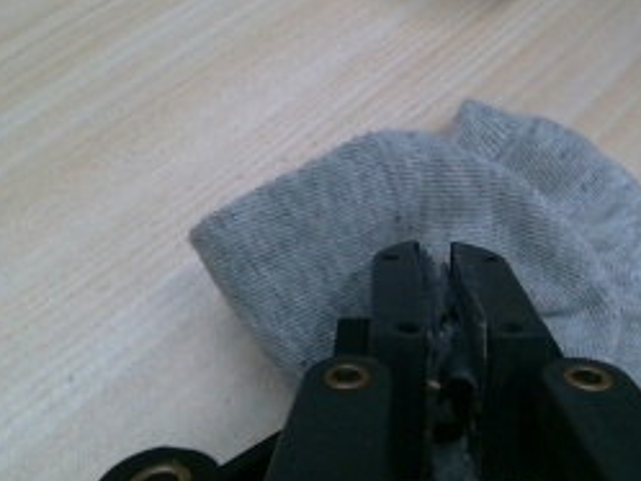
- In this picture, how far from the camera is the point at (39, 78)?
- 15.1 centimetres.
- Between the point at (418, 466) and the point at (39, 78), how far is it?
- 13.5 centimetres.
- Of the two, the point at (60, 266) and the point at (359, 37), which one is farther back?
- The point at (359, 37).
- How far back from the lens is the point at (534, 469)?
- 7.0 centimetres.
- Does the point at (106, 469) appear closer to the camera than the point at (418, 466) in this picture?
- No.
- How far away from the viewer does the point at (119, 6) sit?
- 16.4 centimetres.
